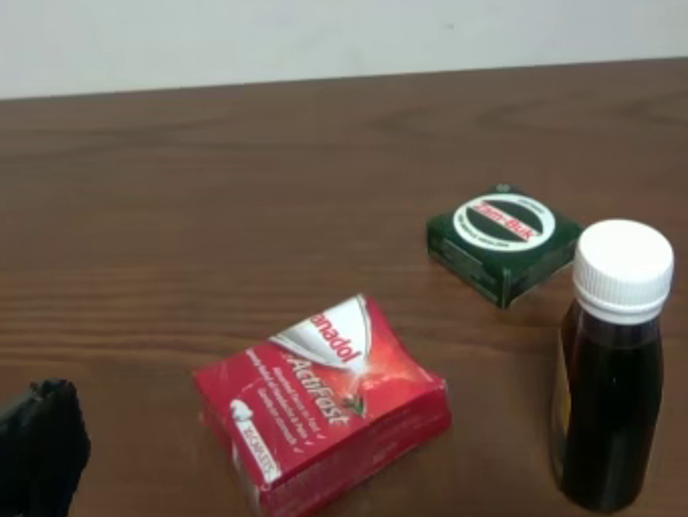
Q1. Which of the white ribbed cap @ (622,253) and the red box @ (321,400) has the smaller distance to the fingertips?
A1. white ribbed cap

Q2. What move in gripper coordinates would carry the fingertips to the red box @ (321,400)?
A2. left: 2.2 cm; down: 12.4 cm; forward: 12.5 cm

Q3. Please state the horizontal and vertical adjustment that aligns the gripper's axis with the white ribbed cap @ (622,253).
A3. right: 7.8 cm; down: 4.1 cm

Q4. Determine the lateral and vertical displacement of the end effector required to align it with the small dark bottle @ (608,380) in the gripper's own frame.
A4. right: 7.7 cm; down: 8.4 cm

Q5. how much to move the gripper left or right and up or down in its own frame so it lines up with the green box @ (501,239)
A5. right: 6.7 cm; down: 11.5 cm

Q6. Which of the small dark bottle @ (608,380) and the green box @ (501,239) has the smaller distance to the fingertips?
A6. small dark bottle

